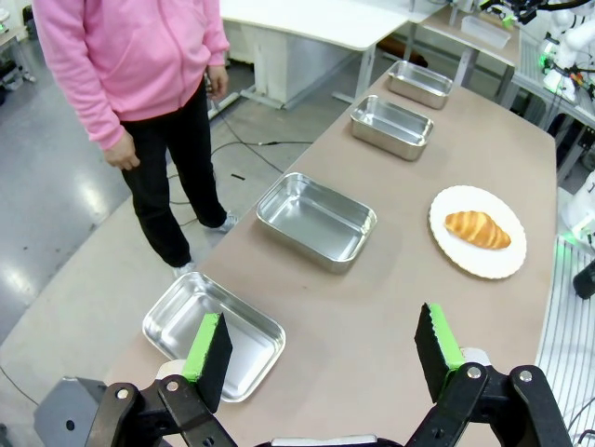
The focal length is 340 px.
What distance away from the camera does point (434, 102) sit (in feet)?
2.75

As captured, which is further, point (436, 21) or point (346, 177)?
point (436, 21)

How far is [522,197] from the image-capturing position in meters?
0.68

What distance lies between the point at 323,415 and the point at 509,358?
1.081ft

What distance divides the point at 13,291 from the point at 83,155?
1.07m

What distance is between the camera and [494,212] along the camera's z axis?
0.64 meters

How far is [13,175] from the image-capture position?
6.278 feet

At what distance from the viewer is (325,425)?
16.35 inches

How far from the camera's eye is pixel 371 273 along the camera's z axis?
56.0 cm

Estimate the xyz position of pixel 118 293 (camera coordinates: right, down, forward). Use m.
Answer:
(-0.880, 0.320, 1.482)

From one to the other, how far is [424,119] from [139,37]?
2.248 feet

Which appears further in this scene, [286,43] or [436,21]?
[286,43]

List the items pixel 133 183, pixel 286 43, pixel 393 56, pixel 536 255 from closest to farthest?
pixel 536 255 < pixel 133 183 < pixel 286 43 < pixel 393 56

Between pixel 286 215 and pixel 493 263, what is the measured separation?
40.3 cm

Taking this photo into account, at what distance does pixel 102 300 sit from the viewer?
1.45 m

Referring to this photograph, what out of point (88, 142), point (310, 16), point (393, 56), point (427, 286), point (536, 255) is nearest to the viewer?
point (427, 286)

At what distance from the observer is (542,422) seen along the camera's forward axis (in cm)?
6.3

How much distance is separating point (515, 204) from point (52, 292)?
6.596 ft

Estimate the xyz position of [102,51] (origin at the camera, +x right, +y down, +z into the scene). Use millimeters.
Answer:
(-429, -389, 584)

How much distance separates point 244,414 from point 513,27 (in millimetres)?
2633

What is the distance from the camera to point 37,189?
1838mm

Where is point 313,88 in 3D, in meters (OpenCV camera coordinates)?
(0.127, -1.080, 2.466)

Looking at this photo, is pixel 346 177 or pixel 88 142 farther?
pixel 88 142
